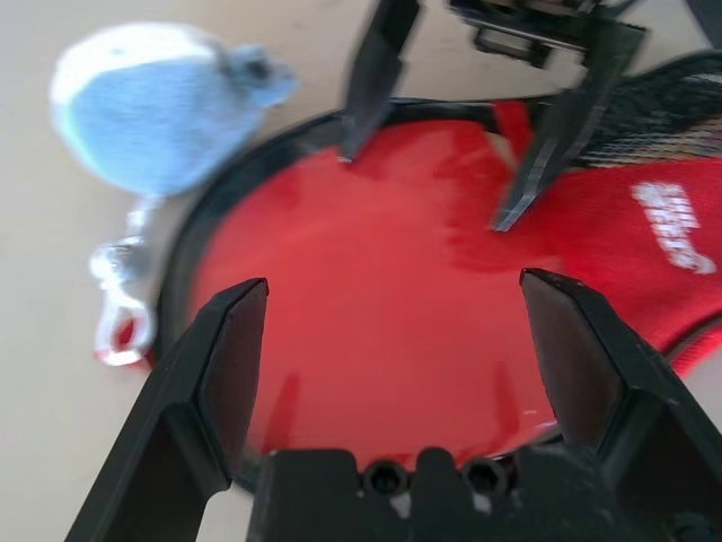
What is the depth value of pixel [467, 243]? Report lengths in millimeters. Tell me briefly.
The depth is 175 millimetres.
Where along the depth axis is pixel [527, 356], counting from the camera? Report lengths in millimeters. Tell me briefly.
Looks like 152 millimetres.
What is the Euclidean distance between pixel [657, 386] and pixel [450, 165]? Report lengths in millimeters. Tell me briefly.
It's about 141 millimetres.
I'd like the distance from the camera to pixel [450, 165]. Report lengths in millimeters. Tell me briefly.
I'd estimate 194 millimetres.
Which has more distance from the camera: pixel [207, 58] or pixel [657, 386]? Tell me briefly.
Pixel [207, 58], by depth.
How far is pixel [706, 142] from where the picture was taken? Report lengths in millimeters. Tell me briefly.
I'd say 165 millimetres.
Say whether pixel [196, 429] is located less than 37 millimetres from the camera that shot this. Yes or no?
no
